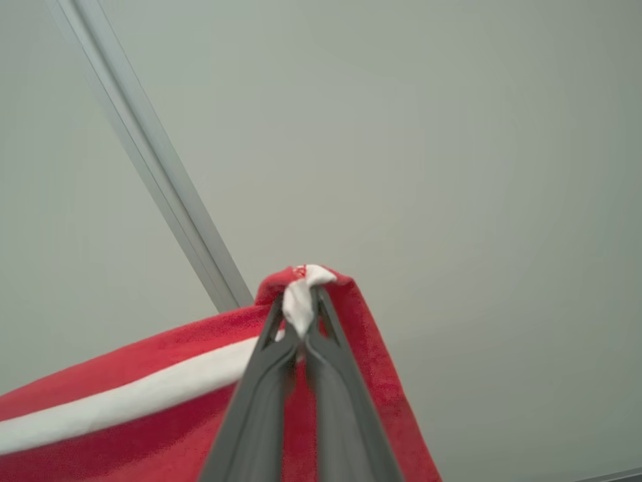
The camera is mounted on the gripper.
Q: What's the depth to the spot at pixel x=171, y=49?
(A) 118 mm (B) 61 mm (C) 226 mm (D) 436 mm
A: (D) 436 mm
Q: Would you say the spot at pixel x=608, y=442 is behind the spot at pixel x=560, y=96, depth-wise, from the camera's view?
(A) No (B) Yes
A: (B) Yes
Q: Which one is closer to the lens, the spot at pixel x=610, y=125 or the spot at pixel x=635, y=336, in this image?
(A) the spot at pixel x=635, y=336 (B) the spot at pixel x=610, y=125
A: (B) the spot at pixel x=610, y=125
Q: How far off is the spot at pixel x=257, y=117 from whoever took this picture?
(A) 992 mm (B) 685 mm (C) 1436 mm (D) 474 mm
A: (D) 474 mm
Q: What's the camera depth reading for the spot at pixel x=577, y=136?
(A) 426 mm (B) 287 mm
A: (A) 426 mm
